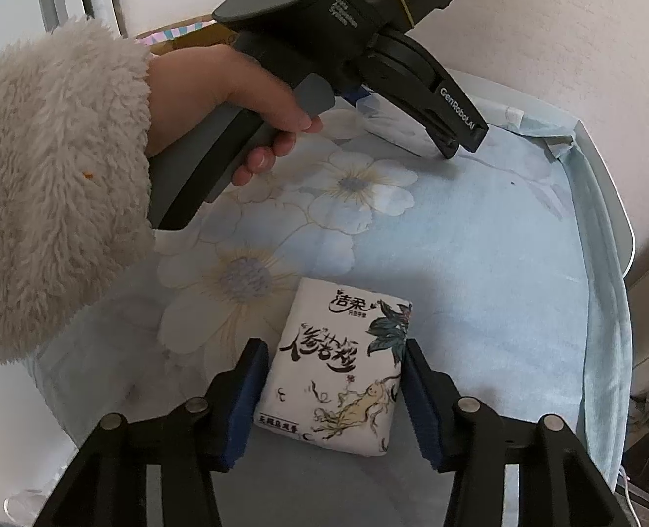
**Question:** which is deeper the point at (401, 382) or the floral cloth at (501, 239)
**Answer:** The floral cloth at (501, 239)

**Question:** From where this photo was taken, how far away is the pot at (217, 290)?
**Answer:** Not in view

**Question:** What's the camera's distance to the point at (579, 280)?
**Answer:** Approximately 13.3 cm

